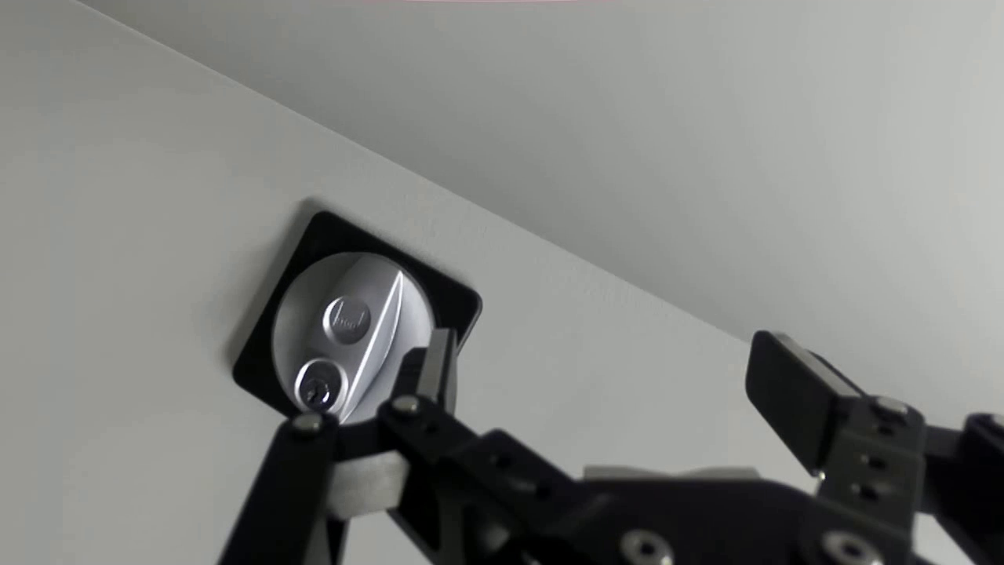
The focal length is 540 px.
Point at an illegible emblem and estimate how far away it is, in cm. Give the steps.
Position in the image: (347, 320)
Opposite edges: (349, 297), (349, 344)
Size in the image = 344 - 297 = 47 px
True size: about 2.0 cm
Distance from the camera = focal length * true size / size in the image = 540 * 2.0 / 47 = 23.0 cm
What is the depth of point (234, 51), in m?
0.435
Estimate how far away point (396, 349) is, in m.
0.224
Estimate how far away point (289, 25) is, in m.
0.438
